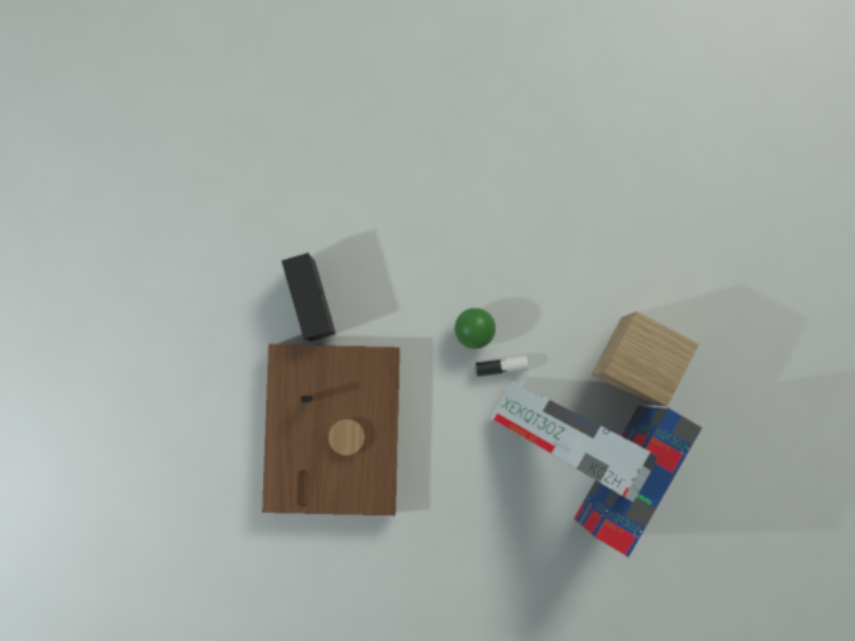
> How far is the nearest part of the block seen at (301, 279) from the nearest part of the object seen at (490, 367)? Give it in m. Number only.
0.138
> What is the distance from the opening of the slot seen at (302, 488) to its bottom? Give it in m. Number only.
0.005
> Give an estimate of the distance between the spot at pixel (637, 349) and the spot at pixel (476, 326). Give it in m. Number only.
0.148
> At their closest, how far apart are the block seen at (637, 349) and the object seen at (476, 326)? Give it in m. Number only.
0.102
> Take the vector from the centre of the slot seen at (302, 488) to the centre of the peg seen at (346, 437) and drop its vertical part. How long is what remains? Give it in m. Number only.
0.063
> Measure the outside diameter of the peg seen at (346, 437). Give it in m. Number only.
0.033
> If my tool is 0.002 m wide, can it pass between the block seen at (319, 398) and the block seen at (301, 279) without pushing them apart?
yes
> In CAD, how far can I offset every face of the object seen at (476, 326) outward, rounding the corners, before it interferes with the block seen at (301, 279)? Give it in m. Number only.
0.115
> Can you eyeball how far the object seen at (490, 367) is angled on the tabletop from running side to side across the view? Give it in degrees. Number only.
7
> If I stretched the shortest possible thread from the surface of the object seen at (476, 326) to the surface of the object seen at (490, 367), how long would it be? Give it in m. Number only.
0.014
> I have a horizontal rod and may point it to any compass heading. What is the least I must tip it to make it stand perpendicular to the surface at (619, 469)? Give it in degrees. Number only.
44
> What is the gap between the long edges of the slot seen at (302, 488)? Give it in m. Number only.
0.010
